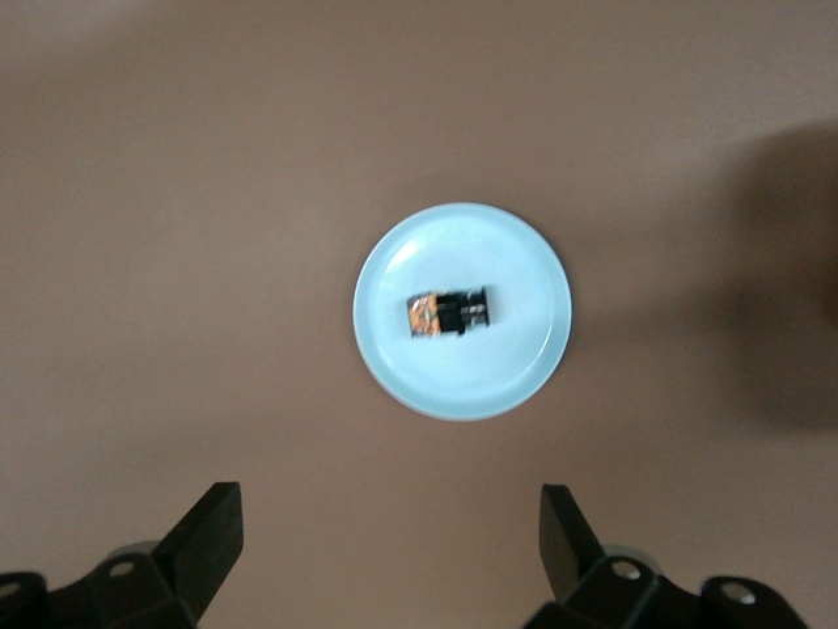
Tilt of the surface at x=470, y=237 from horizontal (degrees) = 6
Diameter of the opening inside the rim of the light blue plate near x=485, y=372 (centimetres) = 17.3
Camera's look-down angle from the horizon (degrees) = 79
